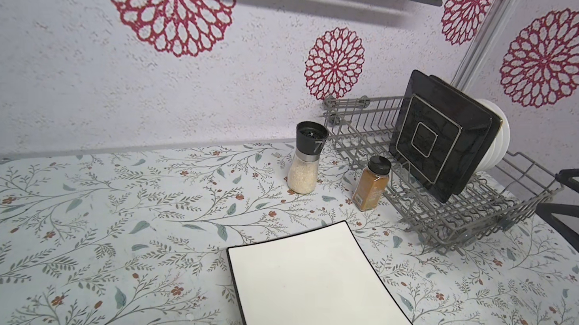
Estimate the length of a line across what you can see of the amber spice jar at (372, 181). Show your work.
Real span ≈ 11.3 cm
Edge pixels: (360, 210), (384, 157)
Span in the image = √((384 - 360)² + (210 - 157)²) = 58 px
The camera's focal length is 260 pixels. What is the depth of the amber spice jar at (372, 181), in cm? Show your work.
Depth = focal length · real span / span in the image = 260 · 11.3 / 58 = 50.7 cm
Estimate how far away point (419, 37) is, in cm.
72.2
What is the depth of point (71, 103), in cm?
50.7
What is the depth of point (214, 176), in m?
0.554
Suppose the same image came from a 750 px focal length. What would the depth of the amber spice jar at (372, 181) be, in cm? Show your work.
Depth = focal length · real span / span in the image = 750 · 11.3 / 58 = 146.1 cm
